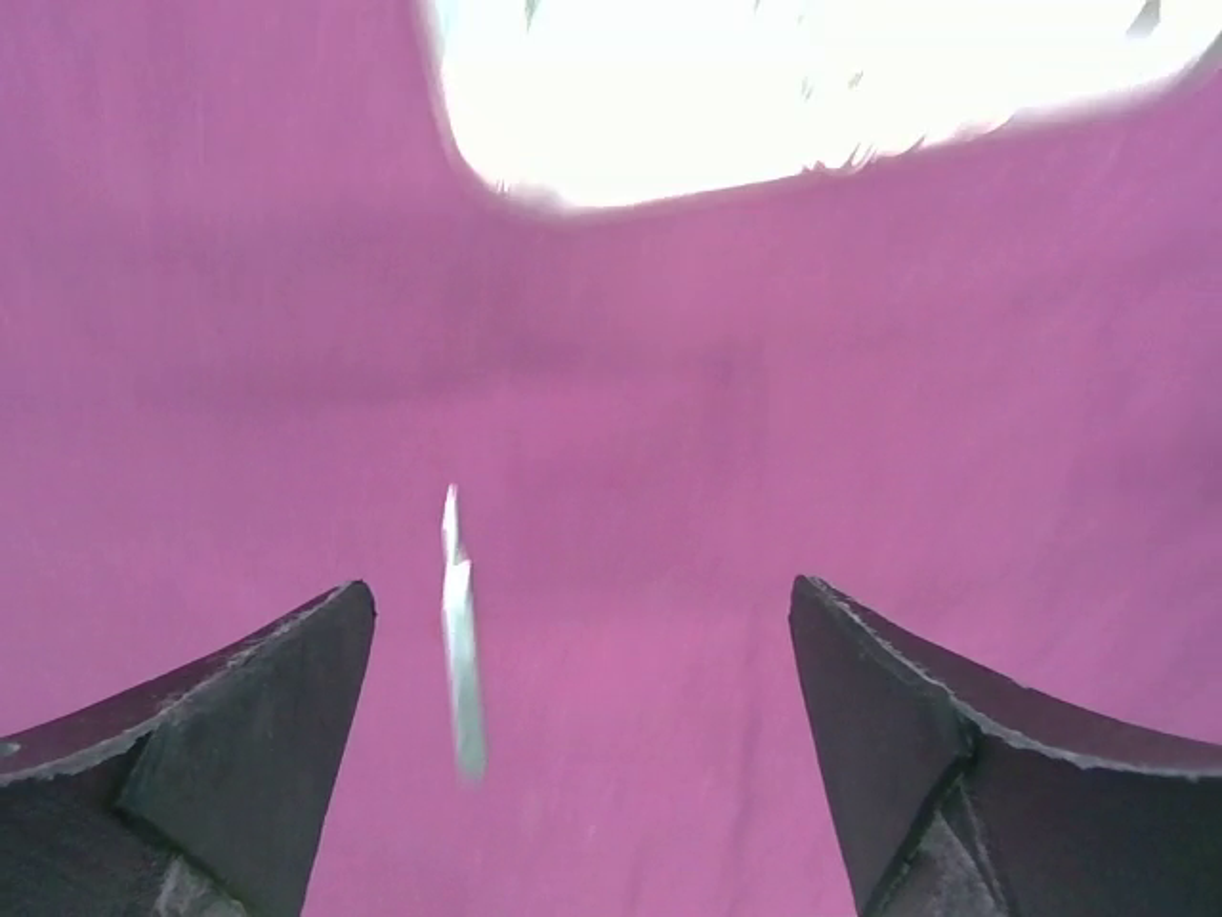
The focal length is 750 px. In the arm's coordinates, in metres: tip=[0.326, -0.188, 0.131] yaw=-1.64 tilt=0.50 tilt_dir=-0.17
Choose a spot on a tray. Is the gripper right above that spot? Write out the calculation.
Tray: pixel (802, 86)
Where the gripper would land: (576, 420)
Offset right in the picture ≈ 0.071 m
Offset up in the picture ≈ 0.106 m
Picture right, in the arm's axes = (cos(yaw), sin(yaw)) = (cos(-1.64), sin(-1.64)) = (-0.069, -0.998)
Picture up, in the arm's axes = (-sin(yaw), cos(yaw)) = (0.998, -0.069)
Move = offset right × picture right + offset up × picture up = 0.071 × (-0.069, -0.998) + 0.106 × (0.998, -0.069) = (0.101, -0.078) m
Target = tip + move = (0.326, -0.188) + (0.101, -0.078) = (0.427, -0.266) m
Length of the move = √(0.101² + (-0.078)²) = 0.128 m
Lined up (within 0.02 m)? 0.128 ≥ 0.02, so no
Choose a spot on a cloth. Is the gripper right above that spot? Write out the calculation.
Cloth: pixel (764, 442)
Where the gripper would land: (576, 420)
Offset right in the picture ≈ 0.068 m
Offset up in the picture ≈ -0.008 m
Picture right, in the arm's axes = (cos(yaw), sin(yaw)) = (cos(-1.64), sin(-1.64)) = (-0.069, -0.998)
Picture up, in the arm's axes = (-sin(yaw), cos(yaw)) = (0.998, -0.069)
Move = offset right × picture right + offset up × picture up = 0.068 × (-0.069, -0.998) + (-0.008) × (0.998, -0.069) = (-0.013, -0.067) m
Target = tip + move = (0.326, -0.188) + (-0.013, -0.067) = (0.313, -0.255) m
Length of the move = √((-0.013)² + (-0.067)²) = 0.068 m
Lined up (within 0.02 m)? 0.068 ≥ 0.02, so no
